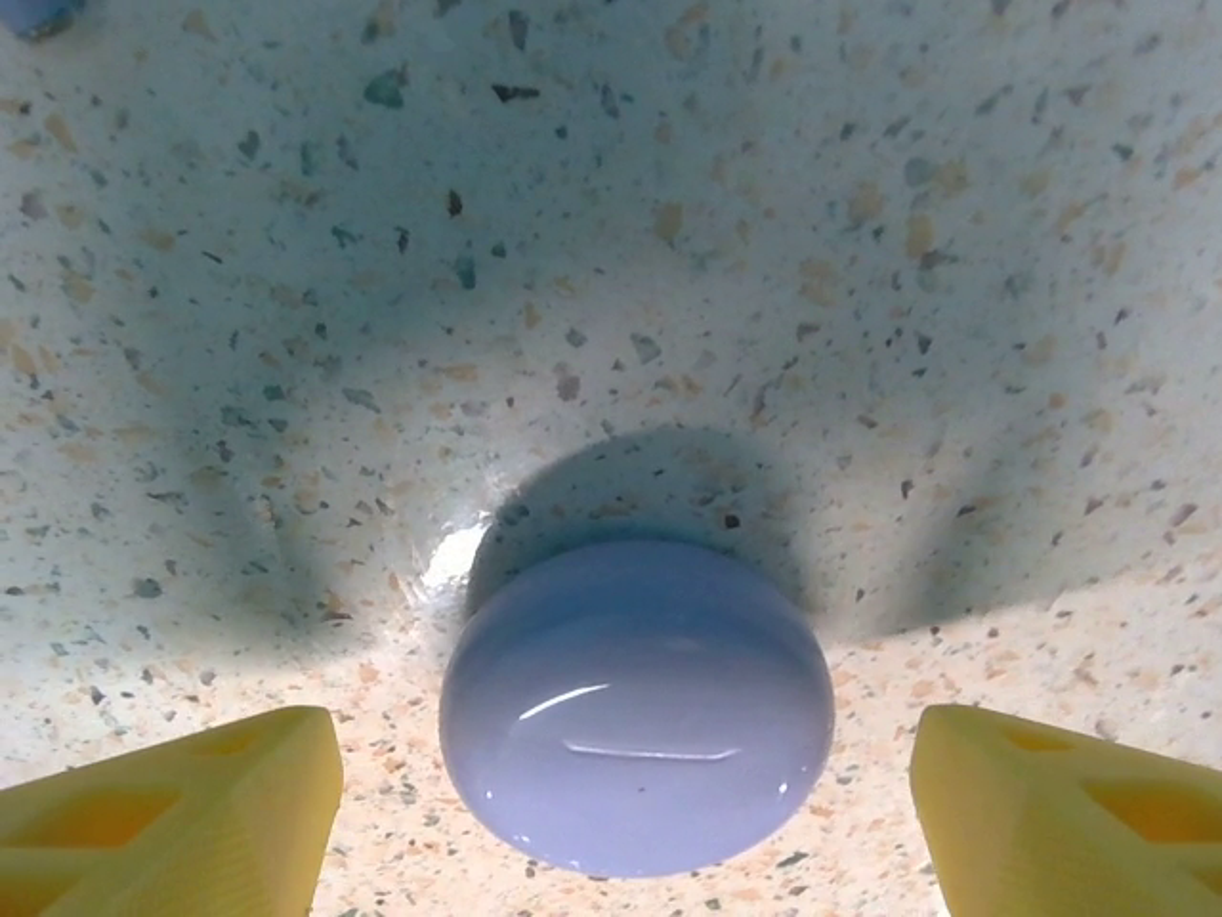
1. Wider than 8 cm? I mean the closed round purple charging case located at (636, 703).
no
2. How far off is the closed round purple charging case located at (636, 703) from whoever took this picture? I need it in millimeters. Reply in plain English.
The range from the camera to the closed round purple charging case located at (636, 703) is 83 mm.
